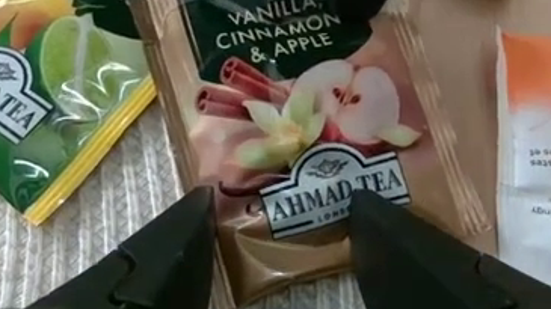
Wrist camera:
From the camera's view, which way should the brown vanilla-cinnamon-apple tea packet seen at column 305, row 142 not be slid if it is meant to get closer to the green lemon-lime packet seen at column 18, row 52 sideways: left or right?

right

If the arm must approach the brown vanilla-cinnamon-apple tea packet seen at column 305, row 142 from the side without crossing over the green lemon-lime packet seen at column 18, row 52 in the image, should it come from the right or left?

right

